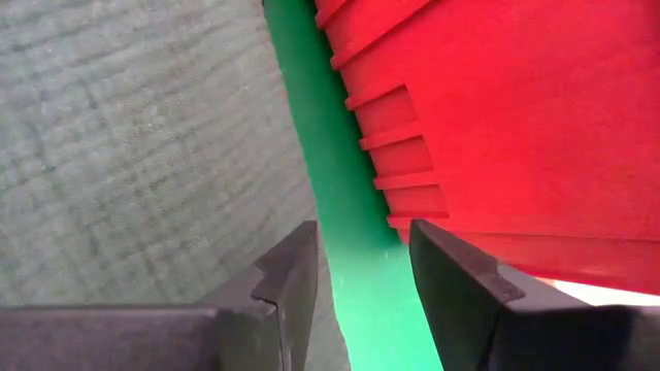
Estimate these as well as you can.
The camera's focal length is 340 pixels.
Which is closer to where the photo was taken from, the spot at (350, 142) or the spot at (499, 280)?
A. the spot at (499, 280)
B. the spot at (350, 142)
A. the spot at (499, 280)
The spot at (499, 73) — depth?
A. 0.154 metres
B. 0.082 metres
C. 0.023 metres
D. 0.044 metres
A. 0.154 metres
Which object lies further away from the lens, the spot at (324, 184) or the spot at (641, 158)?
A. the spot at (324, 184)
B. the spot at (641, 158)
A. the spot at (324, 184)
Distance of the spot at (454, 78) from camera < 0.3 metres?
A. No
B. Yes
B. Yes
